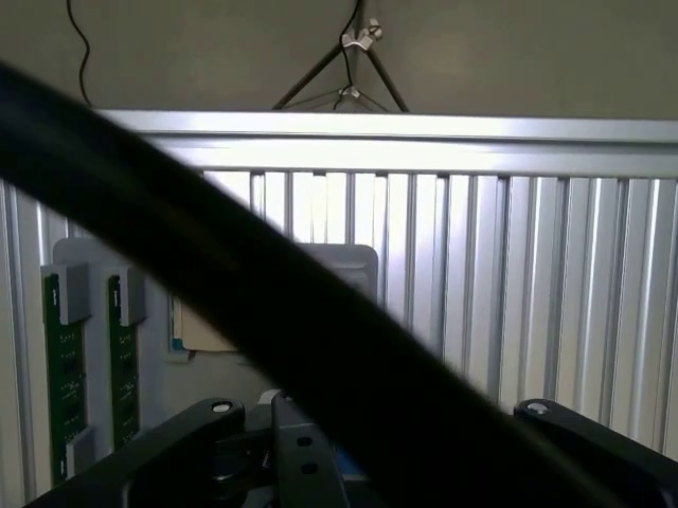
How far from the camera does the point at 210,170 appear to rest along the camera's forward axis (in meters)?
0.268

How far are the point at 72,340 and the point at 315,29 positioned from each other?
1.052 meters

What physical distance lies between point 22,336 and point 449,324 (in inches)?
11.14

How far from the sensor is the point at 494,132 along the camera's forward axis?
270mm

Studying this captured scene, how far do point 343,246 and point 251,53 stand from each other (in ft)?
3.262

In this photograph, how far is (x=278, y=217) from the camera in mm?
270

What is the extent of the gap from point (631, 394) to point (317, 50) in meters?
1.048

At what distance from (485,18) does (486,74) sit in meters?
0.147

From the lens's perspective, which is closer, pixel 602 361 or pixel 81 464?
pixel 81 464

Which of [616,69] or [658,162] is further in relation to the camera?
[616,69]

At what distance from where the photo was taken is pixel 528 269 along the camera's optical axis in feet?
0.912

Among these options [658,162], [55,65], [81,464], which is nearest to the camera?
[81,464]

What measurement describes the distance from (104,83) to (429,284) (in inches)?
45.08

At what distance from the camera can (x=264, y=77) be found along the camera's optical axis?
1.081 meters

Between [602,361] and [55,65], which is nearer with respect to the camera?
[602,361]

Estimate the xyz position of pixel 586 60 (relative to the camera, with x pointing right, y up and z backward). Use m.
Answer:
(0.662, 0.529, -1.101)

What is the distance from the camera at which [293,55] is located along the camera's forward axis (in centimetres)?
107.8

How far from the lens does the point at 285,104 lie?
94.4 centimetres

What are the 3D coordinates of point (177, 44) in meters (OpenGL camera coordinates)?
(-0.419, 0.556, -1.073)

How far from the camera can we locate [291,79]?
3.545ft

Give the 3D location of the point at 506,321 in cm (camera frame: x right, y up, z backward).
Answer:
(11.4, -4.2, -28.0)

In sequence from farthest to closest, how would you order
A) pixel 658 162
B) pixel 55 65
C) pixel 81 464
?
pixel 55 65, pixel 658 162, pixel 81 464

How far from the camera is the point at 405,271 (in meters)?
0.276
